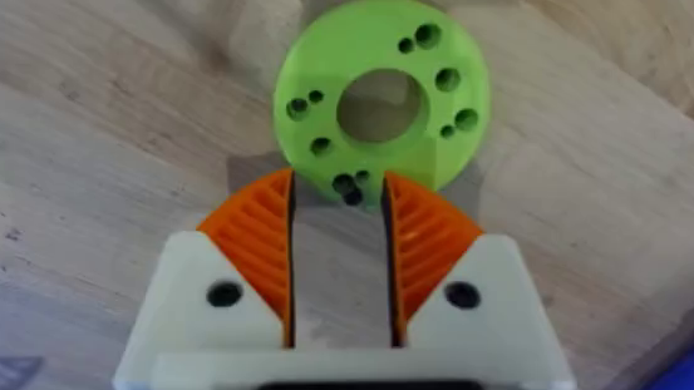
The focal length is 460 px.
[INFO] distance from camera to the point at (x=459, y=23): 19.7 centimetres
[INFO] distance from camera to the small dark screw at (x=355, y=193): 20.9 centimetres
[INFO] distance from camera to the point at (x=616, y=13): 20.1 centimetres
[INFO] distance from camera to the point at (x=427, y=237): 14.0 centimetres
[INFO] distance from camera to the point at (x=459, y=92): 18.8 centimetres
